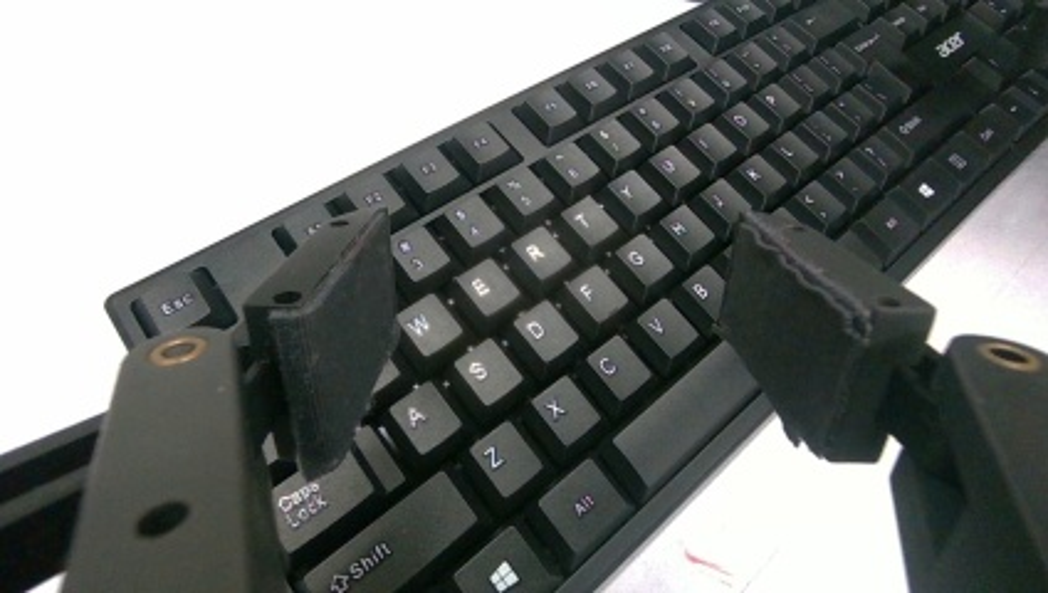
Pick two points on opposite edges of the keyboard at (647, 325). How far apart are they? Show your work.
Real span: about 12.9 cm
Edges: (529, 89), (717, 465)
Span in pixels = sqrt((717 - 529)^2 + (465 - 89)^2) = 420 px
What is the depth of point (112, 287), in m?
0.152
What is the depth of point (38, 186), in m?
0.163
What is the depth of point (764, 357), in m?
0.092
